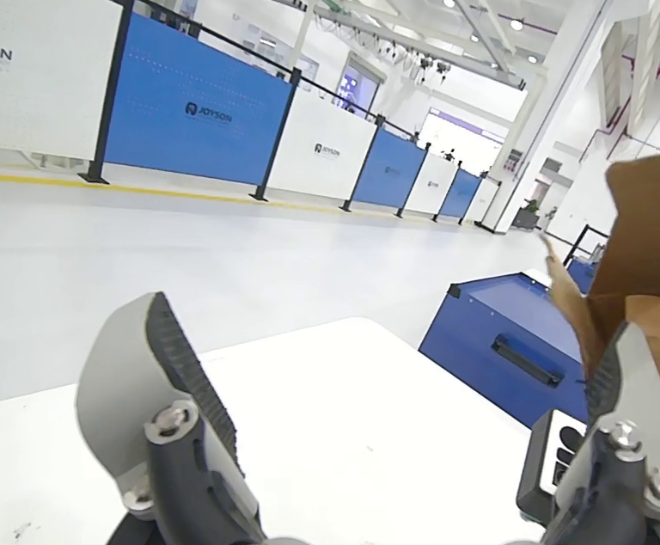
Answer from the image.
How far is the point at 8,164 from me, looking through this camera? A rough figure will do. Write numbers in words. Two hundred fifty-seven centimetres.
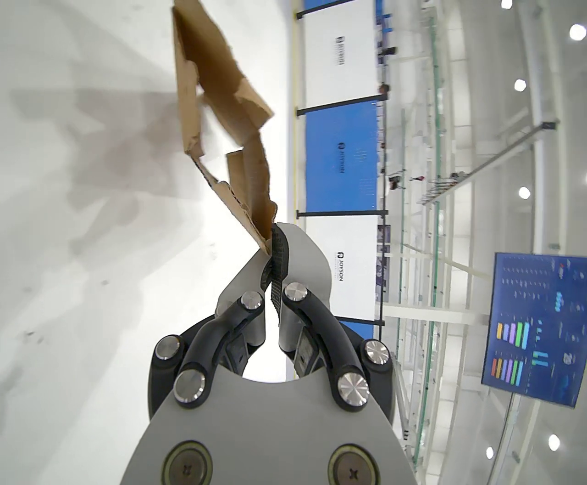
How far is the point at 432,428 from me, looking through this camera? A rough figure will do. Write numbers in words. Four hundred forty-four centimetres.
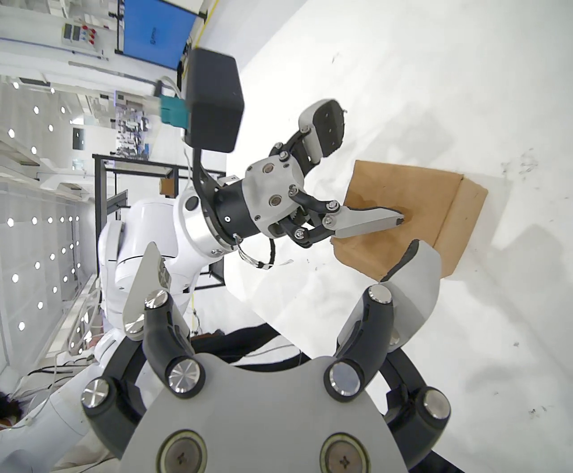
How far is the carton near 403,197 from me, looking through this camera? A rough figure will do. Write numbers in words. Fifteen centimetres.
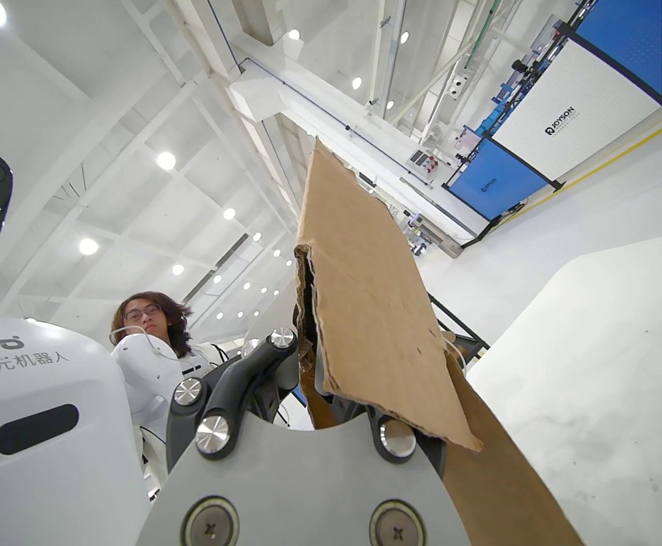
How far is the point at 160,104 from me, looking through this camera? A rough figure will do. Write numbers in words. Two hundred twenty-nine centimetres.
